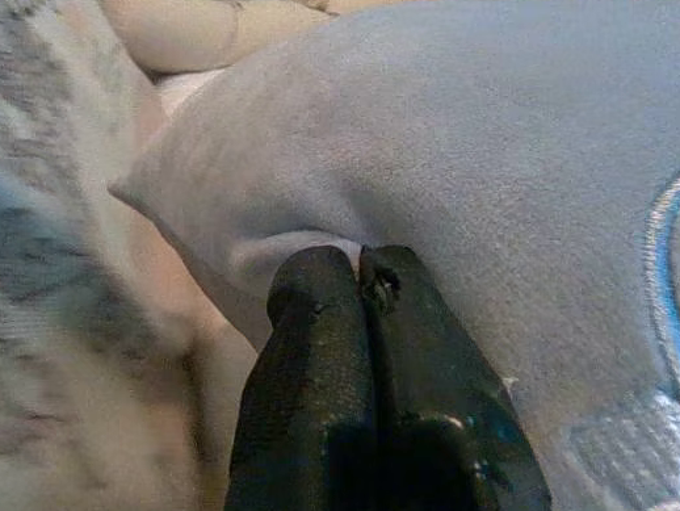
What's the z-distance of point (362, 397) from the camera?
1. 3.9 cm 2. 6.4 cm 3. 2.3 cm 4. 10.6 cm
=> 2
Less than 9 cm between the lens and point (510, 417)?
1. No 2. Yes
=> 2
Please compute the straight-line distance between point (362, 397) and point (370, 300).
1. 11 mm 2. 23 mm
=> 2
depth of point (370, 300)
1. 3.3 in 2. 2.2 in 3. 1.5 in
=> 1
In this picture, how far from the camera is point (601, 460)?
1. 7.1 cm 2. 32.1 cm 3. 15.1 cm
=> 1
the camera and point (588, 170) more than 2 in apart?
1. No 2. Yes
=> 2
